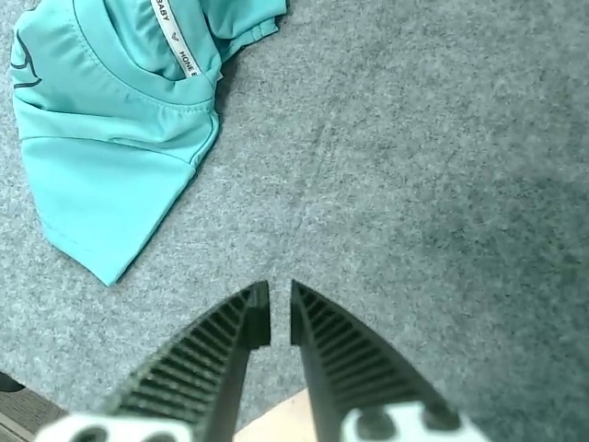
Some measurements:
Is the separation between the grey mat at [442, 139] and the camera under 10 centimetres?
nope
